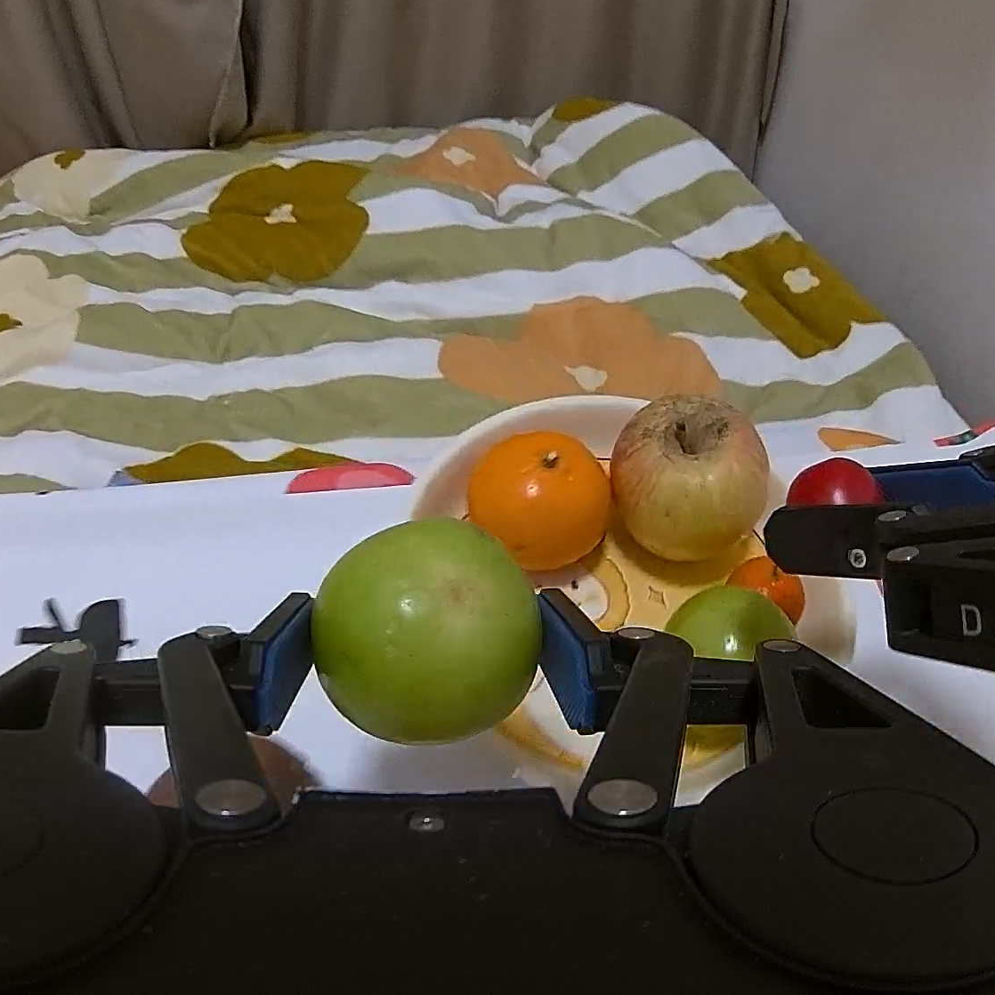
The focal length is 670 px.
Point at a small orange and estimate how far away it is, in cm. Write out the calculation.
Position in the image: (537, 490)
Edge pixels: (490, 449), (597, 545)
Apparent size = √((597 - 490)² + (545 - 449)²) = 144 px
Physical size ≈ 6.0 cm
Distance from the camera = focal length × physical size / apparent size = 670 × 6.0 / 144 = 27.9 cm
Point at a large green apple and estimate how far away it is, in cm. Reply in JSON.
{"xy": [424, 618], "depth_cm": 12.1}
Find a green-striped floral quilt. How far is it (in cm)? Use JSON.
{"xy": [97, 318], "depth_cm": 69.7}
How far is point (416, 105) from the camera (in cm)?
113.9
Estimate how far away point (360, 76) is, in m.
1.07
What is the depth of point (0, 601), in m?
0.27
